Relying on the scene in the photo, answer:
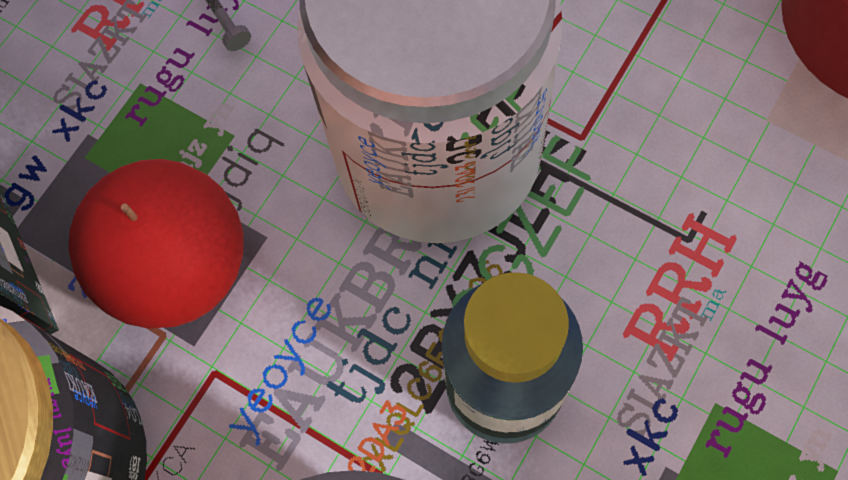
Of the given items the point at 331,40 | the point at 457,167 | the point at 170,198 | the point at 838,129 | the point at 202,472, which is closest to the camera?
the point at 331,40

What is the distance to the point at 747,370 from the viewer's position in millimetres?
384

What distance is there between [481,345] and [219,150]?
17.5 centimetres

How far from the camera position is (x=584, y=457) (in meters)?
0.376

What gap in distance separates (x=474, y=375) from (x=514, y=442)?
3.05 inches

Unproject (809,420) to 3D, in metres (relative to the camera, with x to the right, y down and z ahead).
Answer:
(0.141, 0.066, 0.377)

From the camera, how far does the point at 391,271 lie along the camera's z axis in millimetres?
402

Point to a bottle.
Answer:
[510, 357]

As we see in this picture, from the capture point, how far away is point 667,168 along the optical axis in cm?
41.1

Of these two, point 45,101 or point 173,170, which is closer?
point 173,170

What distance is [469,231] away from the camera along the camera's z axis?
0.391 metres

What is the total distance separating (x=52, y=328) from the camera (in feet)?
1.293

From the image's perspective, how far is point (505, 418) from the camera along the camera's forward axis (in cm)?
32.3

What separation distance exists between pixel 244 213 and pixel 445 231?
85mm

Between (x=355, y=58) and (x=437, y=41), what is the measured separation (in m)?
0.024

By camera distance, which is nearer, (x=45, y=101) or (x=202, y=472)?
(x=202, y=472)

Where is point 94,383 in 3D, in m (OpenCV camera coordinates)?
(-0.109, 0.047, 0.340)

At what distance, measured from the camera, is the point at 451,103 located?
292mm
